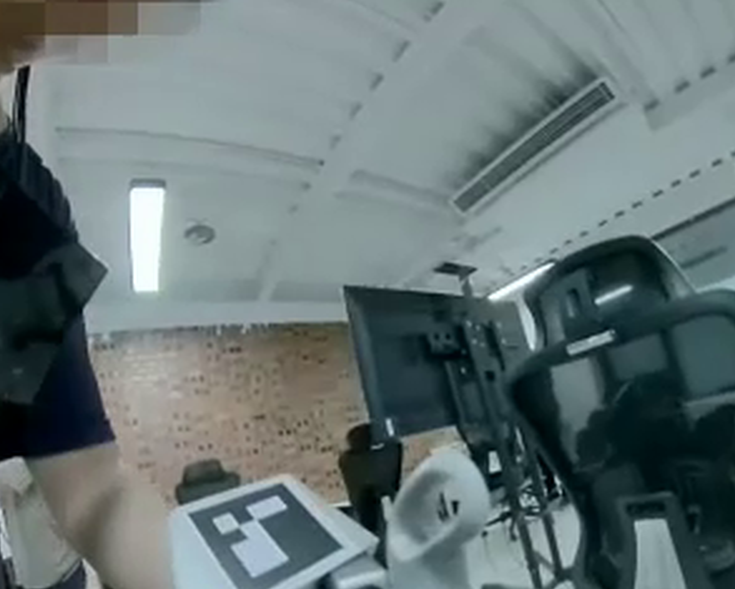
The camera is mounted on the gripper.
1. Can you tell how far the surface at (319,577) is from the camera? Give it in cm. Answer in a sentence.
Looking through the camera, the surface at (319,577) is about 13 cm away.
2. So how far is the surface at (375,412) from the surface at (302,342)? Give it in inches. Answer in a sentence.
A straight line from the surface at (375,412) to the surface at (302,342) would be 99 in long.
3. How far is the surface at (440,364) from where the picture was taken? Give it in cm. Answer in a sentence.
In this image, the depth of the surface at (440,364) is roughly 169 cm.
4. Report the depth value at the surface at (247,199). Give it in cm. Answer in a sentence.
The surface at (247,199) appears at a camera distance of 281 cm.
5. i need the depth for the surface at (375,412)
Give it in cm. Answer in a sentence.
The z-distance from the camera to the surface at (375,412) is 146 cm.
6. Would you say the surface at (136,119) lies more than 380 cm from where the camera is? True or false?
false
